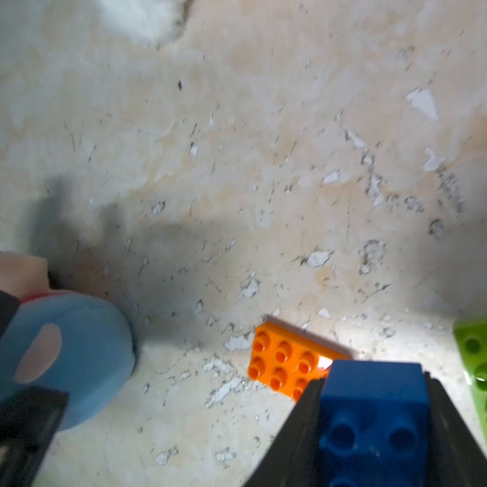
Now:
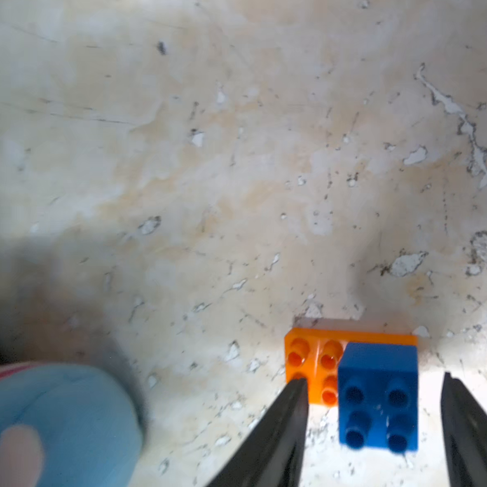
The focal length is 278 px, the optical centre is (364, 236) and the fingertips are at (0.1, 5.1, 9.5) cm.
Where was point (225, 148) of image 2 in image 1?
[210, 158]
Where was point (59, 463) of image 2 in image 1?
[71, 357]
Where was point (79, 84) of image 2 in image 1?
[129, 105]
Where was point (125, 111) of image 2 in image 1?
[154, 126]
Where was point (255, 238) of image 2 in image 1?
[221, 225]
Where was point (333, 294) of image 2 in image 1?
[267, 274]
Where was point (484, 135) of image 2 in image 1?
[379, 166]
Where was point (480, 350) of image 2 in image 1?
[365, 334]
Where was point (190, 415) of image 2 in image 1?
[167, 352]
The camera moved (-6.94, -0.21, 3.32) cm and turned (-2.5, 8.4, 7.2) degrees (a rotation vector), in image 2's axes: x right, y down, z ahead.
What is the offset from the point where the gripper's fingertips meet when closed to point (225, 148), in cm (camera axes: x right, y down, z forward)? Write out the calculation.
In image 1: (210, 158)
Lens distortion: small
With the camera's turn undone = (210, 158) rotated by (2.5, -8.4, -7.2) degrees = (138, 161)
Shift in x = 138 - 225 = -87 px
Pixels from centre = 138 - 364 = -226 px
Depth = (focal length * move right - pixels from centre * move ahead) / shift = (278 * (-6.94) - (-226) * 3.32) / (-87) = (-1929.32 - (-750.32)) / (-87) = -1179 / (-87) = 13.6 cm
Right of the camera: about -6.8 cm
Down from the camera: about -4.1 cm
Offset = (right, down, depth) - fingertips = (-6.8, -4.1, 13.6) - (0.1, 5.1, 9.5) = (-6.9, -9.2, 4.1) cm
Between the fingers? no
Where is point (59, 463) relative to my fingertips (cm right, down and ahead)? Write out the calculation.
In image 1: (71, 357)
Lens distortion: small
With the camera's turn undone = (71, 357) rotated by (2.5, -8.4, -7.2) degrees = (-1, 408)
Shift in x = -1 - 59 = -60 px
Pixels from centre = -1 - 364 = -365 px
Depth = (focal length * move right - pixels from centre * move ahead) / shift = (278 * (-6.94) - (-365) * 3.32) / (-60) = (-1929.32 - (-1211.8)) / (-60) = -717.52 / (-60) = 12.0 cm
Right of the camera: about -13.2 cm
Down from the camera: about 9.1 cm
Offset = (right, down, depth) - fingertips = (-13.2, 9.1, 12.0) - (0.1, 5.1, 9.5) = (-13.3, 4.0, 2.5) cm
Between the fingers? no
